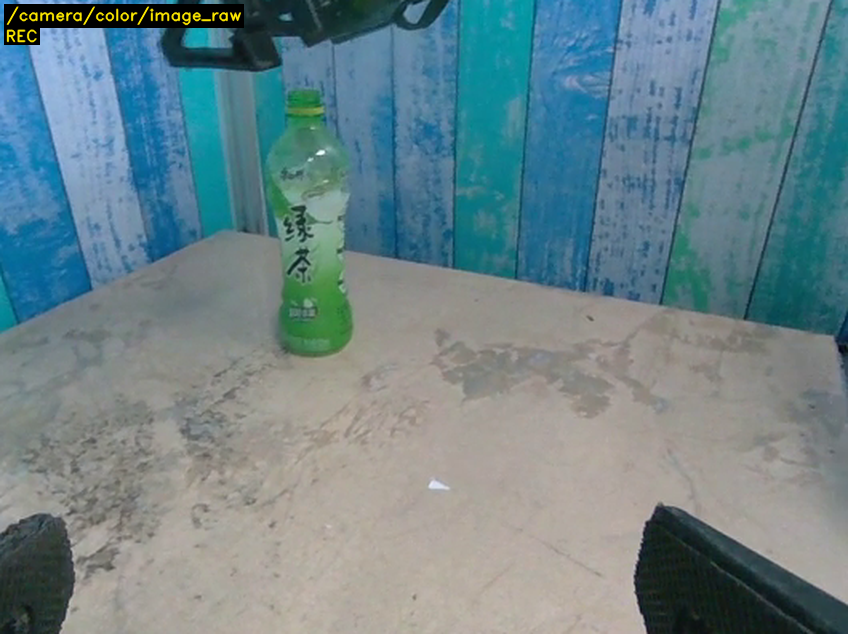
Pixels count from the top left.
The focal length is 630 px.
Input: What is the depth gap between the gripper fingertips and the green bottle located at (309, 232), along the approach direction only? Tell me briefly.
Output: Approximately 410 mm.
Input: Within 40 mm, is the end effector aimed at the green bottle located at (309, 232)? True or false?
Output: False
